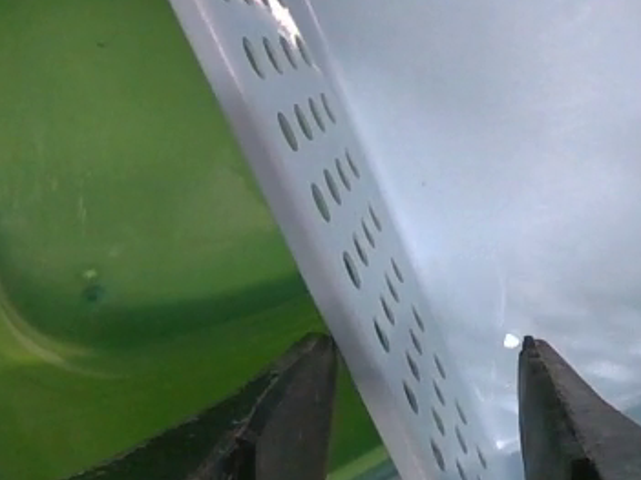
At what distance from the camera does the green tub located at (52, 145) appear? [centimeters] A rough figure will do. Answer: 26 cm.
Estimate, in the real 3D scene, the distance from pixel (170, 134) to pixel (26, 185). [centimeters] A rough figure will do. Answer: 5 cm.
